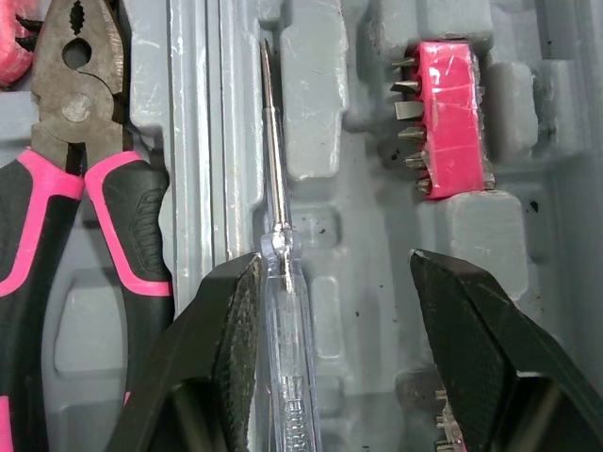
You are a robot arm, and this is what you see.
Distance, pixel (237, 341) to pixel (134, 140) (m)?
0.07 meters.
Tell me the distance from the viewpoint to pixel (237, 341). (Unit: m)
0.08 meters.
Work out how far pixel (337, 242) is from pixel (311, 37). (Unit: m)
0.07 meters.
If I'm looking through this camera, how far away is pixel (498, 185) (m)?
0.12 meters.
Please compute the straight-line distance between pixel (207, 71) and pixel (108, 328). (Unit: m)
0.08 meters.
Find the distance between pixel (311, 37) and the camera. (Unit: m)
0.12 meters.
Let me know the depth of pixel (134, 140). (Unit: m)
0.12 meters.
From the camera, how far is pixel (108, 328) (m)?
0.11 meters.
